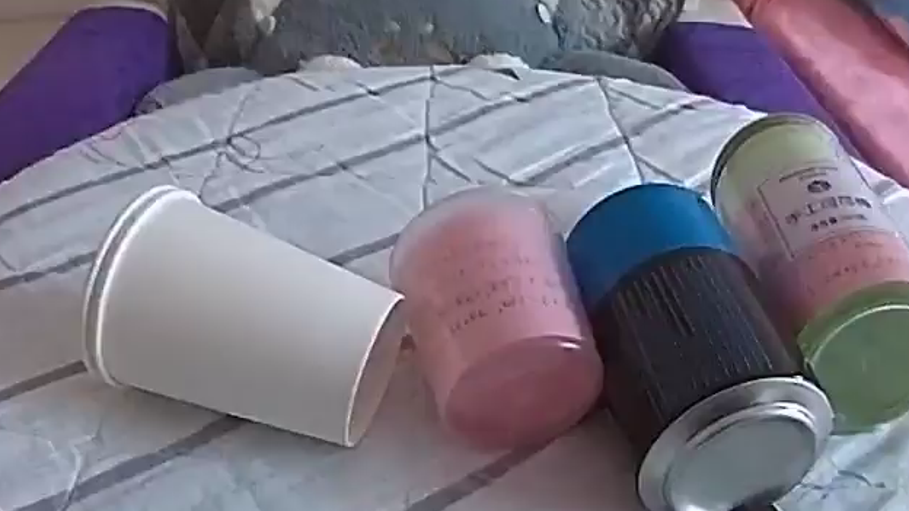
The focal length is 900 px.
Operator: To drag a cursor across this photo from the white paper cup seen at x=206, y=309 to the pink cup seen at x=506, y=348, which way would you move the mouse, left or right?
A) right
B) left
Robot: A)
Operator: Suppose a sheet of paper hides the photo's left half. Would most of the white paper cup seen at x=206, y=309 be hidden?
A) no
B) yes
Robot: B)
